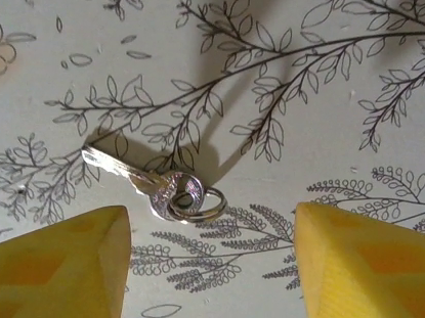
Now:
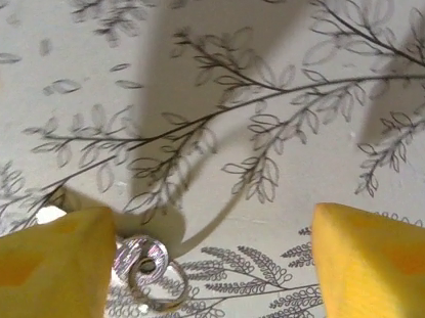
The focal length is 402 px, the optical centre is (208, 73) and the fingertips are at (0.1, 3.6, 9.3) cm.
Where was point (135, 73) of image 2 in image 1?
[143, 43]
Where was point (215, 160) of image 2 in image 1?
[223, 122]
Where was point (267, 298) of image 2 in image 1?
[280, 253]
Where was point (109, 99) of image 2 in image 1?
[120, 70]
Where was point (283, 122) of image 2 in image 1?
[285, 83]
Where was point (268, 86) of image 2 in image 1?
[269, 49]
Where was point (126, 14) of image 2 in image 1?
out of view
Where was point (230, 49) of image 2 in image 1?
[231, 16]
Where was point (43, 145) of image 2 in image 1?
[63, 116]
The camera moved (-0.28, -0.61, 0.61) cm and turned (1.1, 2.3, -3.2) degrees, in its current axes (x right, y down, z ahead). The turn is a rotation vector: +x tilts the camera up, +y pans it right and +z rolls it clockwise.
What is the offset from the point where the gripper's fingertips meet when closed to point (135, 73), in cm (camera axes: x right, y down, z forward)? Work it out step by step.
In image 1: (143, 43)
Lens distortion: small
Without the rotation = (143, 43) rotated by (-1.1, -2.3, 3.2) degrees = (128, 47)
Disparity in y = 47 - 73 = -26 px
Pixels from centre = 47 - 73 = -26 px
Depth = (focal length × move down - pixels from centre × move ahead) / disparity = (402 × (-0.61) - (-26) × 0.61) / (-26) = (-245.22 - (-15.86)) / (-26) = -229.36 / (-26) = 8.8 cm
Right of the camera = (x - centre x) × depth / focal length = (135 - 208) × 8.8 / 402 = -1.6 cm
Down from the camera = (y - centre y) × depth / focal length = (73 - 73) × 8.8 / 402 = 0.0 cm
From the fingertips = (right, down, depth) - fingertips = (-1.6, 0.0, 8.8) - (0.1, 3.6, 9.3) = (-1.7, -3.6, -0.5) cm
If I closed now, would that point be between the fingertips? no
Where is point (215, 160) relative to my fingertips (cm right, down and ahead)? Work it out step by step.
In image 1: (223, 122)
Lens distortion: small
Without the rotation = (223, 122) rotated by (-1.1, -2.3, 3.2) degrees = (204, 130)
Disparity in y = 130 - 160 = -30 px
Pixels from centre = 130 - 73 = 57 px
Depth = (focal length × move down - pixels from centre × move ahead) / disparity = (402 × (-0.61) - 57 × 0.61) / (-30) = (-245.22 - 34.77) / (-30) = -279.99 / (-30) = 9.3 cm
Right of the camera = (x - centre x) × depth / focal length = (215 - 208) × 9.3 / 402 = 0.2 cm
Down from the camera = (y - centre y) × depth / focal length = (160 - 73) × 9.3 / 402 = 2.0 cm
From the fingertips = (right, down, depth) - fingertips = (0.2, 2.0, 9.3) - (0.1, 3.6, 9.3) = (0.1, -1.6, 0.0) cm
If I closed now, would that point be between the fingertips? maybe
